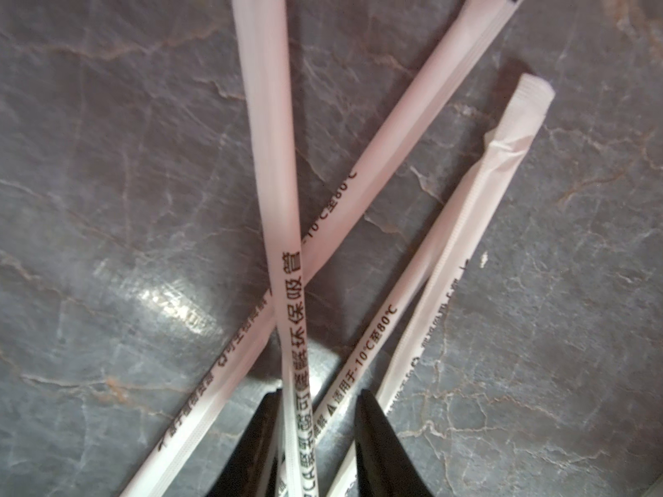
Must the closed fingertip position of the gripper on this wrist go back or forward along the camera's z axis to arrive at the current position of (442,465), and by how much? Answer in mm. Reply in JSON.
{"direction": "forward", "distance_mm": 38}

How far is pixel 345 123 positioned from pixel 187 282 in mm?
70

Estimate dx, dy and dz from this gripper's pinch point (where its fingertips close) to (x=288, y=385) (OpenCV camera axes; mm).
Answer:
(-11, -3, 6)

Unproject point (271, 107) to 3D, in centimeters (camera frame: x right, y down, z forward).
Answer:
(-1.8, -4.0, 8.2)

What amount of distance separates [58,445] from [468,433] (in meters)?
0.163

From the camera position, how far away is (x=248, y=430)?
0.075 metres

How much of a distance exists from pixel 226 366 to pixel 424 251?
0.080 metres

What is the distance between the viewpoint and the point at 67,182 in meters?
0.076

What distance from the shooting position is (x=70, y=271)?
82 mm

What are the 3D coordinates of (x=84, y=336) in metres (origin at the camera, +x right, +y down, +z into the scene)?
(-0.081, 0.027, 0.087)

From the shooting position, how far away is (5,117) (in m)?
0.070

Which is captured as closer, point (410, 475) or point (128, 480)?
point (410, 475)

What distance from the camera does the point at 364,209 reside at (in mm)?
95

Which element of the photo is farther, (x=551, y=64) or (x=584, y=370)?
(x=584, y=370)

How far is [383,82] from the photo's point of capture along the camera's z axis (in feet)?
0.288

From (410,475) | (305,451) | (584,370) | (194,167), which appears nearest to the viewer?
(410,475)

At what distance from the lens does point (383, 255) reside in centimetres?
10.1

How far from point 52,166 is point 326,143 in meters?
0.079

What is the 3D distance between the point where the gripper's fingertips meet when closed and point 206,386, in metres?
0.040

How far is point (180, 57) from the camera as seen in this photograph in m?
0.075

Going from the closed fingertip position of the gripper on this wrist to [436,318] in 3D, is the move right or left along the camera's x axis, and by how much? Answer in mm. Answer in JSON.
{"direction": "right", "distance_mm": 46}

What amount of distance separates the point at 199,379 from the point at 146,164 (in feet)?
0.231

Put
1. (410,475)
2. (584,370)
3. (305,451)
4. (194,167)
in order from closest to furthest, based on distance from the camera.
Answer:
1. (410,475)
2. (194,167)
3. (305,451)
4. (584,370)

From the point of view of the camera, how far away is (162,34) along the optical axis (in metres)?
0.073

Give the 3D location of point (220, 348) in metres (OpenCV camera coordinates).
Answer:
(-0.040, 0.033, 0.097)

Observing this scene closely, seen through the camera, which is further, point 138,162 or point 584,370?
point 584,370

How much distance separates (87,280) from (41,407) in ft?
0.153
